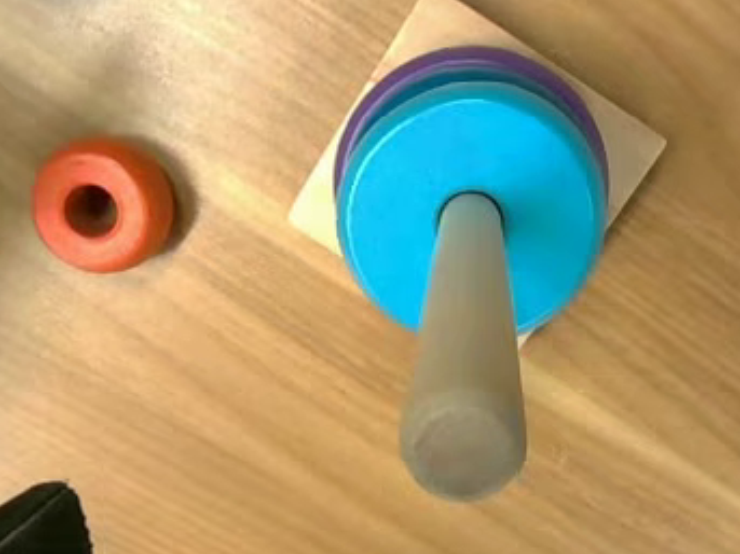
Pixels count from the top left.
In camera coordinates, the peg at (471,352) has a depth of 10.3cm.
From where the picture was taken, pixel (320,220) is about 25.8cm away.
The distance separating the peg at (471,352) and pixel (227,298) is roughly 19.6cm.
